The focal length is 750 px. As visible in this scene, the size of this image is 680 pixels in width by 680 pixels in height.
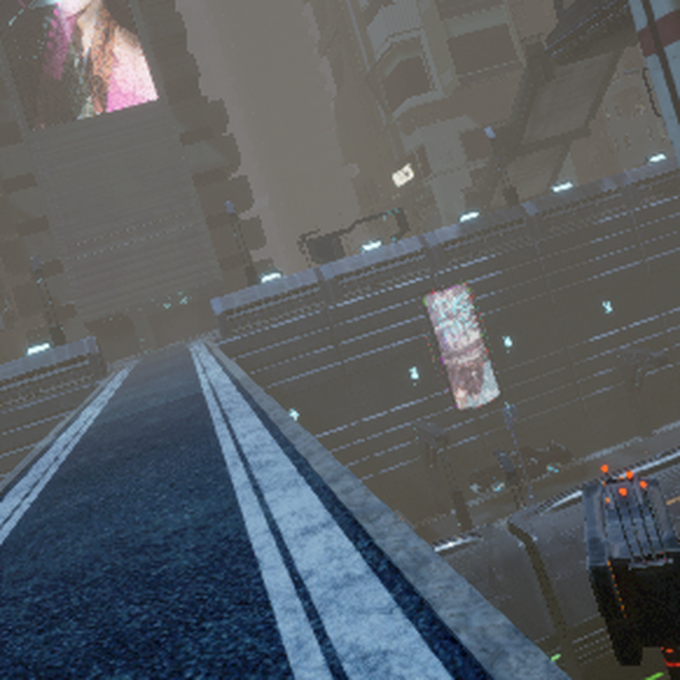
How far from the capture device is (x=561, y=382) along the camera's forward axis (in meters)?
41.1

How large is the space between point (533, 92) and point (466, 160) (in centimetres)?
1967

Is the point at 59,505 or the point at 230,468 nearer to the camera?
the point at 230,468

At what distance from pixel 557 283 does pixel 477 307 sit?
4767 millimetres

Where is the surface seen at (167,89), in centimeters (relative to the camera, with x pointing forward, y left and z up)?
(4997, 1199, 1738)

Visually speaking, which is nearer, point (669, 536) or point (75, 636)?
point (75, 636)

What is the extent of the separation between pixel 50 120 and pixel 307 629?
66.8 m

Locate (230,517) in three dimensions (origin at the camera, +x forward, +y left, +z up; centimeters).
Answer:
(722, 105, -165)

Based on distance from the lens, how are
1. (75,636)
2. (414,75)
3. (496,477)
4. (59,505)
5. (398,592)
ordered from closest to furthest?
(398,592), (75,636), (59,505), (496,477), (414,75)

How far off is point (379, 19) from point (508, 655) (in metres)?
61.9

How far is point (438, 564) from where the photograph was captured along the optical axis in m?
4.85

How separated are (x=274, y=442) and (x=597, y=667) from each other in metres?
17.0

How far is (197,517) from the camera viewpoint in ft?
24.8

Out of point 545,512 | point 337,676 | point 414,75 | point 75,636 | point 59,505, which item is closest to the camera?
point 337,676

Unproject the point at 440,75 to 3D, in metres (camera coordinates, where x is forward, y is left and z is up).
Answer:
(58.85, -8.03, 21.37)

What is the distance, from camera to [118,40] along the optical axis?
6375cm

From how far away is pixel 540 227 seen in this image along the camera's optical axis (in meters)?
41.0

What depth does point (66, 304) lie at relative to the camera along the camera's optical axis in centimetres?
4923

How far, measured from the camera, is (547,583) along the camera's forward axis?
22507 mm

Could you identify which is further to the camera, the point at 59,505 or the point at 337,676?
the point at 59,505

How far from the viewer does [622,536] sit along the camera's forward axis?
10.7 metres

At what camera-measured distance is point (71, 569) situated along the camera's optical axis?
713 centimetres

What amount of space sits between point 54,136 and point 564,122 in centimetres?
3106
